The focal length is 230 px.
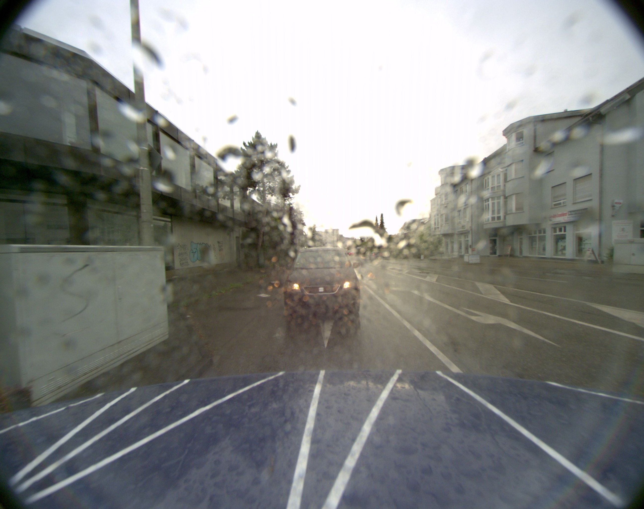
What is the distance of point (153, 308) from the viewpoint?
138 inches

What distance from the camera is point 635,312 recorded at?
5263mm

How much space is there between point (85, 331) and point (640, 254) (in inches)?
711

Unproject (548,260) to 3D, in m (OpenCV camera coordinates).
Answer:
(18.36, 0.31, 18.45)

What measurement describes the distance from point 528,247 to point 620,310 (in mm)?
20031

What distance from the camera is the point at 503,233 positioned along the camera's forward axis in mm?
24399

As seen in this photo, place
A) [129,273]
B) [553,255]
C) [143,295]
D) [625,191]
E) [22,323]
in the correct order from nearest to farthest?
[22,323] < [129,273] < [143,295] < [625,191] < [553,255]

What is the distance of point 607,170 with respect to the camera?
1396cm

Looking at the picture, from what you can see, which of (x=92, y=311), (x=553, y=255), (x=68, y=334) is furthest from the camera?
(x=553, y=255)

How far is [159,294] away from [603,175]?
23.3 metres

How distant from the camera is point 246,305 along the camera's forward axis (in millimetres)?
7048

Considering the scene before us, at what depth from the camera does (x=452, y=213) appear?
30.6m

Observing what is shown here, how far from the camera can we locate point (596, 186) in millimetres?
14525

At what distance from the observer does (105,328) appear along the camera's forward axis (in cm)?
273

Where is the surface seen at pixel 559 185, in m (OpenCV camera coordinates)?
(18.20, -5.52, 17.39)

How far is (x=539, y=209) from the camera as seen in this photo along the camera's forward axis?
63.1 ft

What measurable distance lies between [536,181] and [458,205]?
1035 centimetres

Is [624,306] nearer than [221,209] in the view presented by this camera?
Yes

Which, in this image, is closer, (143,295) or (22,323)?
(22,323)

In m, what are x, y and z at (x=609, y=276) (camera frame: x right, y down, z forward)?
(12.92, 0.89, 10.20)

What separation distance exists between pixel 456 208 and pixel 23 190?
35.7 meters

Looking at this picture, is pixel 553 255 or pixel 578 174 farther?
pixel 553 255

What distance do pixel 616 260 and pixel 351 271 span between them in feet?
44.8
